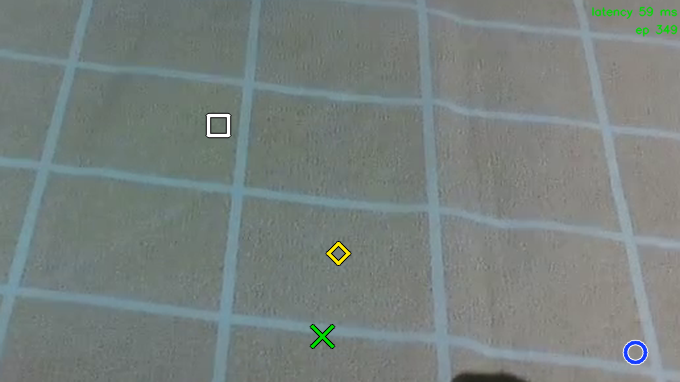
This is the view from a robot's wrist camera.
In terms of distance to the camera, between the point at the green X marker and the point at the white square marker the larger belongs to the point at the white square marker.
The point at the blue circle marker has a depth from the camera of 27.2cm.
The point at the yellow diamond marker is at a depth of 27.5cm.
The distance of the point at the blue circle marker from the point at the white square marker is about 11.0cm.
